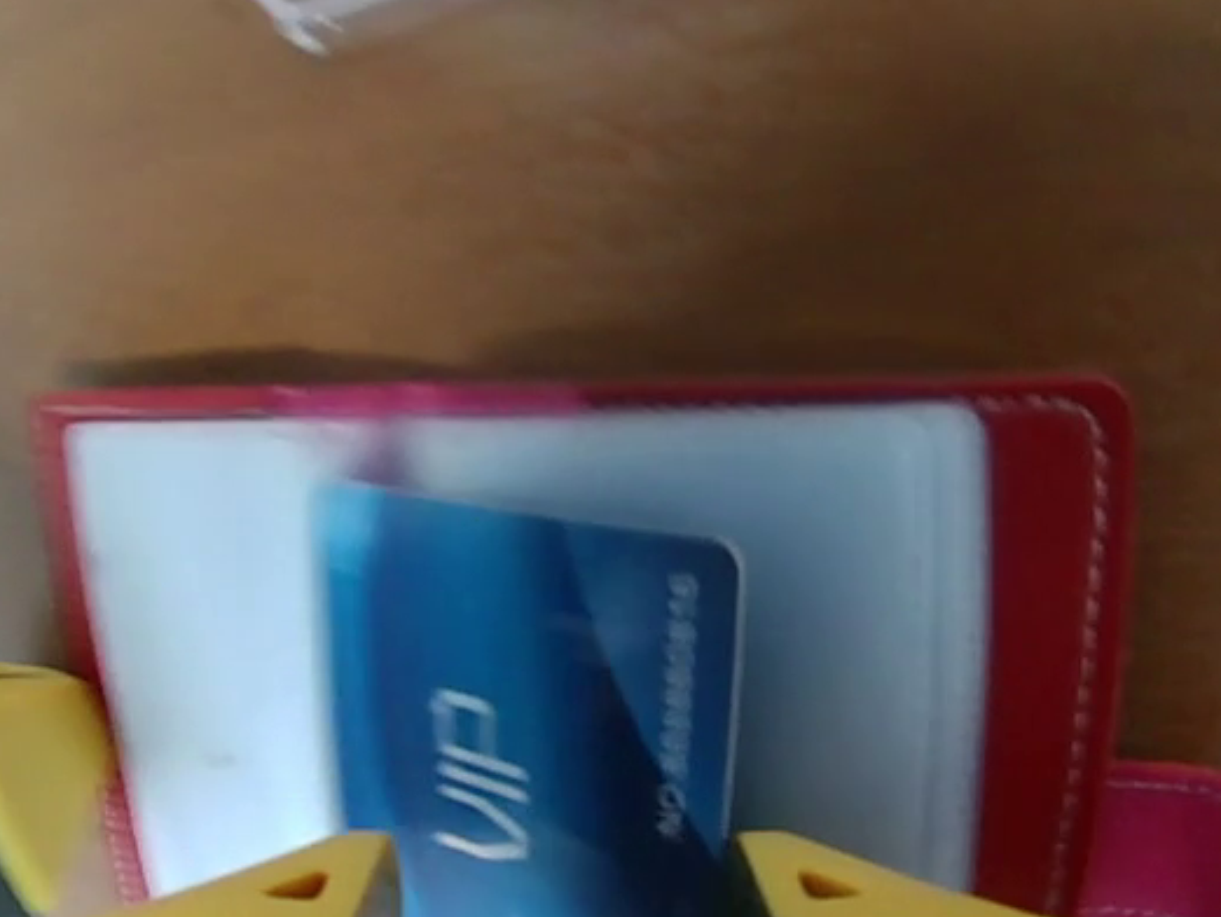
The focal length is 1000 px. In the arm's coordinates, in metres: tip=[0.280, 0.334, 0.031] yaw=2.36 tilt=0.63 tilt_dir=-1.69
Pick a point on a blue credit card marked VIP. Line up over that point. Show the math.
Blue credit card marked VIP: at (541, 679)
Where the gripper would land: (639, 825)
Offset right in the picture ≈ -0.012 m
Offset up in the picture ≈ 0.015 m
Picture right, in the arm's axes = (cos(yaw), sin(yaw)) = (cos(2.36), sin(2.36)) = (-0.710, 0.704)
Picture up, in the arm's axes = (-sin(yaw), cos(yaw)) = (-0.704, -0.710)
Move = offset right × picture right + offset up × picture up = -0.012 × (-0.710, 0.704) + 0.015 × (-0.704, -0.710) = (-0.002, -0.019) m
Target = tip + move = (0.280, 0.334) + (-0.002, -0.019) = (0.278, 0.315) m
Distance to move = √((-0.002)² + (-0.019)²) = 0.019 m
Lined up before the move (within 0.02 m)? 0.019 < 0.02, so yes
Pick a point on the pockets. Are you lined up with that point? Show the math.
Pockets: at (845, 585)
Where the gripper would land: (639, 825)
Offset right in the picture ≈ 0.018 m
Offset up in the picture ≈ 0.025 m
Picture right, in the arm's axes = (cos(yaw), sin(yaw)) = (cos(2.36), sin(2.36)) = (-0.710, 0.704)
Picture up, in the arm's axes = (-sin(yaw), cos(yaw)) = (-0.704, -0.710)
Move = offset right × picture right + offset up × picture up = 0.018 × (-0.710, 0.704) + 0.025 × (-0.704, -0.710) = (-0.030, -0.005) m
Target = tip + move = (0.280, 0.334) + (-0.030, -0.005) = (0.250, 0.329) m
Distance to move = √((-0.030)² + (-0.005)²) = 0.030 m
Lined up (within 0.02 m)? 0.030 ≥ 0.02, so no
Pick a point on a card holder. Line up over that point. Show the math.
Card holder: at (1046, 609)
Where the gripper would land: (639, 825)
Offset right in the picture ≈ 0.039 m
Offset up in the picture ≈ 0.023 m
Picture right, in the arm's axes = (cos(yaw), sin(yaw)) = (cos(2.36), sin(2.36)) = (-0.710, 0.704)
Picture up, in the arm's axes = (-sin(yaw), cos(yaw)) = (-0.704, -0.710)
Move = offset right × picture right + offset up × picture up = 0.039 × (-0.710, 0.704) + 0.023 × (-0.704, -0.710) = (-0.044, 0.011) m
Target = tip + move = (0.280, 0.334) + (-0.044, 0.011) = (0.236, 0.345) m
Distance to move = √((-0.044)² + 0.011²) = 0.045 m
Lined up before the move (within 0.02 m)? 0.045 ≥ 0.02, so no
